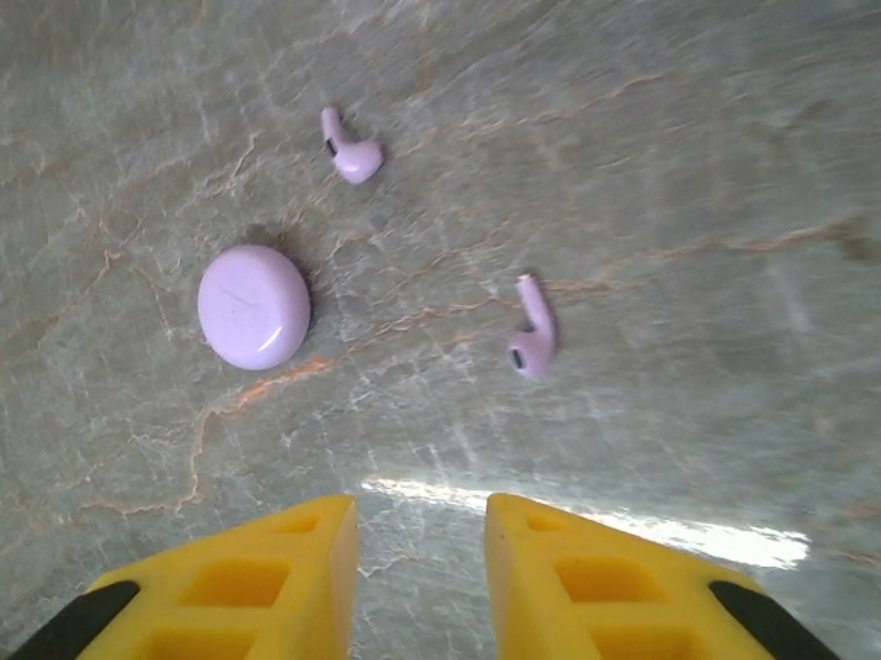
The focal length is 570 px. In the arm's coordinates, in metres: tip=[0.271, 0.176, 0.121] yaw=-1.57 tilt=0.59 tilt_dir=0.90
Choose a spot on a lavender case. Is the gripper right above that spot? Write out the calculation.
Lavender case: at (254, 305)
Going straight down, the gripper lands at: (571, 385)
Offset right in the picture ≈ -0.113 m
Offset up in the picture ≈ 0.023 m
Picture right, in the arm's axes = (cos(yaw), sin(yaw)) = (cos(-1.57), sin(-1.57)) = (0.001, -1.000)
Picture up, in the arm's axes = (-sin(yaw), cos(yaw)) = (1.000, 0.001)
Move = offset right × picture right + offset up × picture up = -0.113 × (0.001, -1.000) + 0.023 × (1.000, 0.001) = (0.023, 0.113) m
Target = tip + move = (0.271, 0.176) + (0.023, 0.113) = (0.294, 0.289) m
Distance to move = √(0.023² + 0.113²) = 0.115 m
Lined up (within 0.02 m)? 0.115 ≥ 0.02, so no
